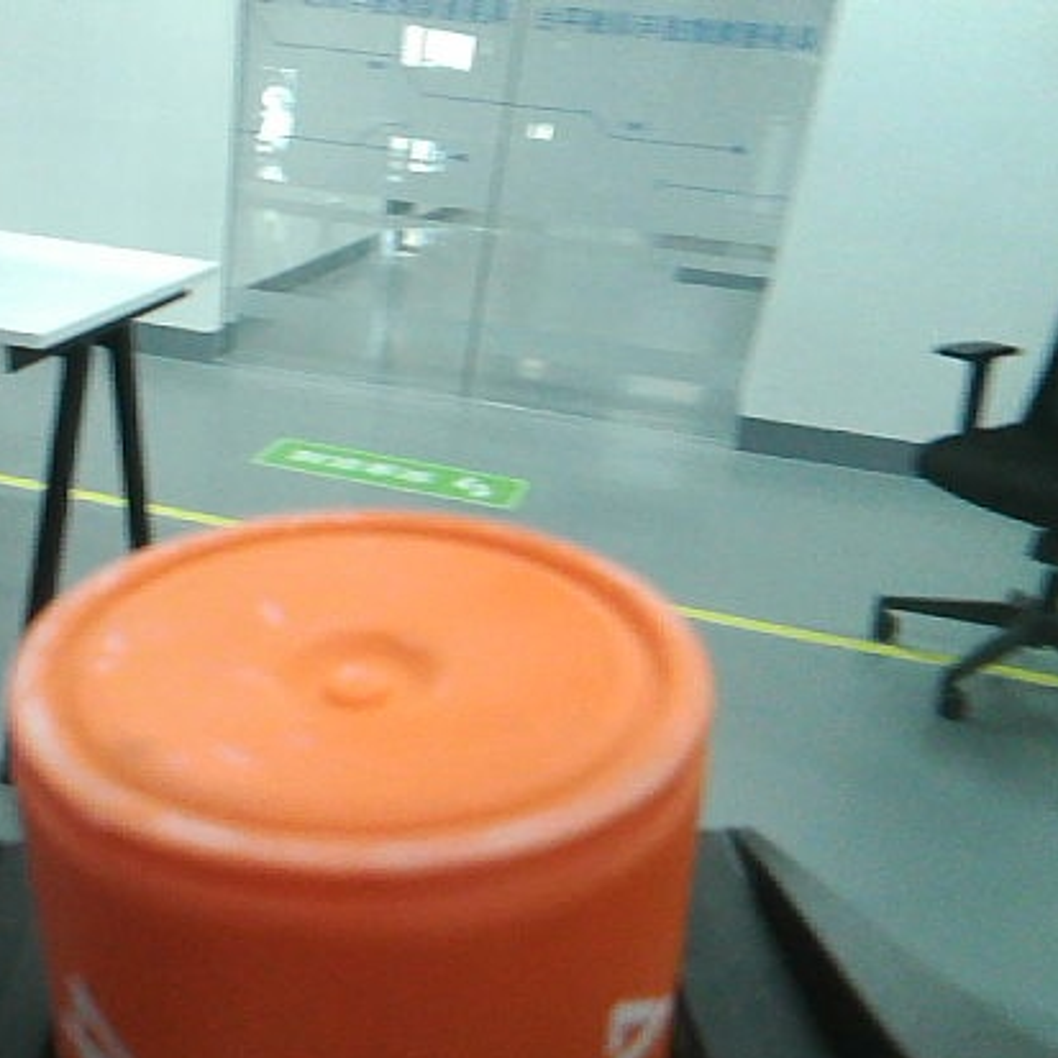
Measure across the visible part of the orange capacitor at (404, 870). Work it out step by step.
Actual span ≈ 4.0 cm
Edges: (29, 870), (690, 870)
Apparent span = 690 - 29 = 661 px
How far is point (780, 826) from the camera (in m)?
2.06
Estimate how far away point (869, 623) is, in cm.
284.6
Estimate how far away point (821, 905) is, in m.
0.09
